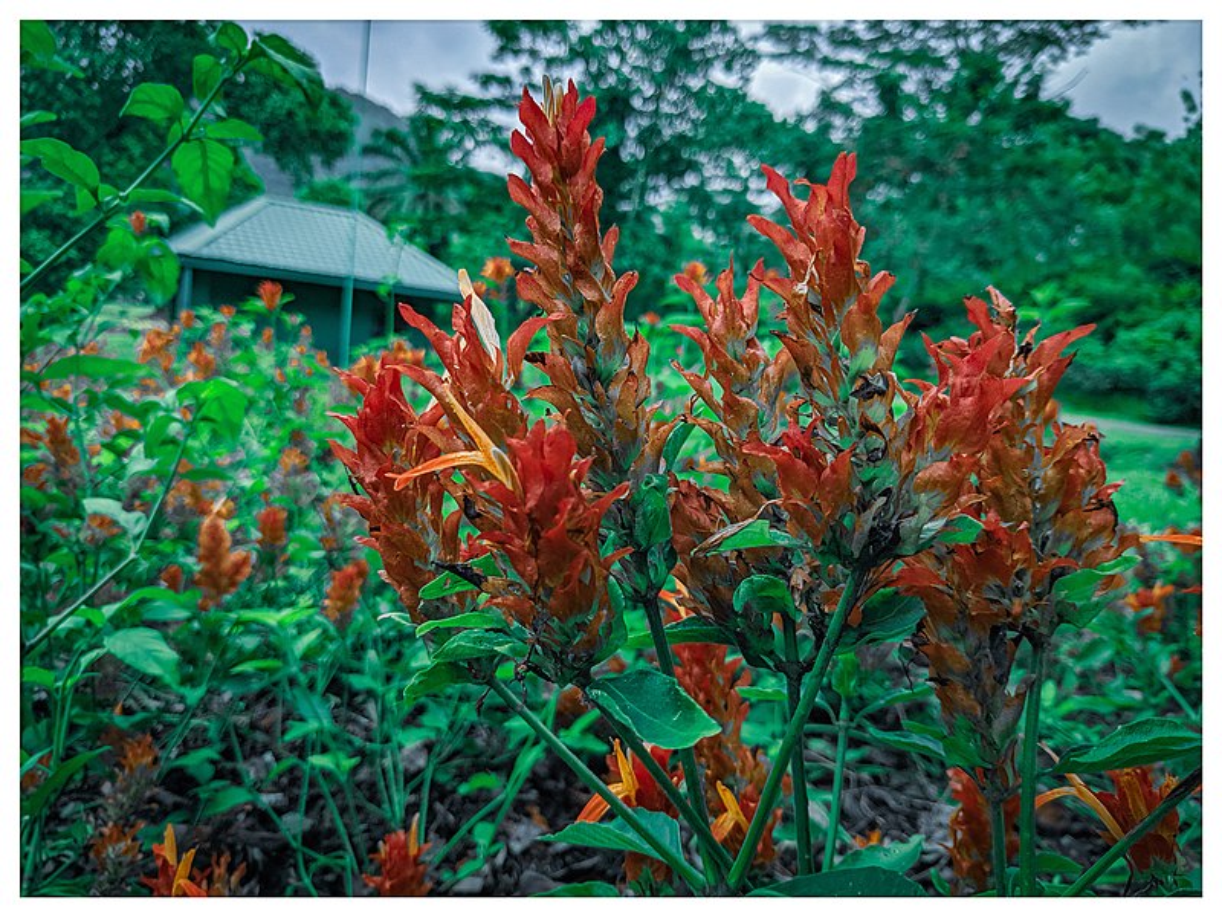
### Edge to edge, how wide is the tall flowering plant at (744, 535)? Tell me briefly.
About 37 cm across.

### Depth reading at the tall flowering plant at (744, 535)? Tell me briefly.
Somewhere near 47 cm.

